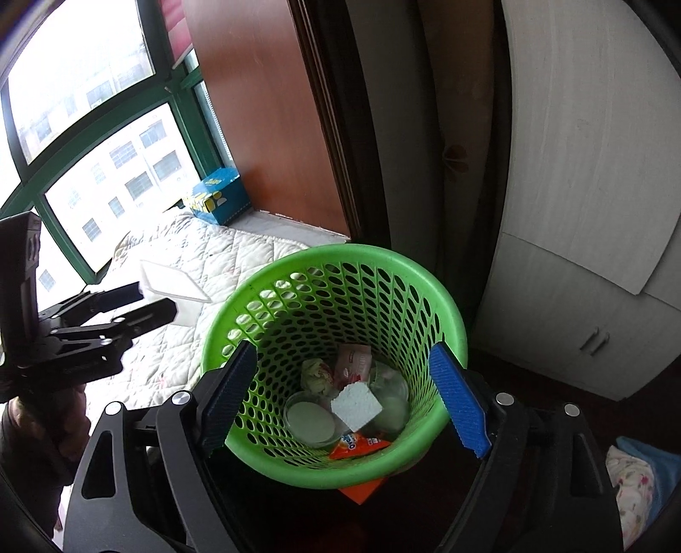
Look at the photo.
[request] Given 400 millimetres, is the basket seen at (426, 281) nearer the camera than that? True or false?
[reply] true
[request] closer one? the spot at pixel (492, 74) / the pale translucent rectangle seen at (175, 289)
[reply] pale translucent rectangle seen at (175, 289)
[request] i need the depth for the crumpled greenish wad seen at (315, 374)
Answer in mm. Roughly is fine.
[reply] 390
[request] How far does the camera sit from the orange snack wrapper seen at (360, 443)? Answer in mm. Roughly is fine.
[reply] 301
[request] Compare the depth of the pink-and-white packet seen at (353, 366) and the spot at pixel (380, 289). Which is farther?
[reply] pink-and-white packet seen at (353, 366)
[request] Camera-wise, the spot at pixel (526, 323) or the white foam block seen at (356, 406), which is closer?
[reply] white foam block seen at (356, 406)
[request] At what distance from the camera does the spot at pixel (509, 409) appear? Answer in mm. Roughly is fine.
[reply] 65
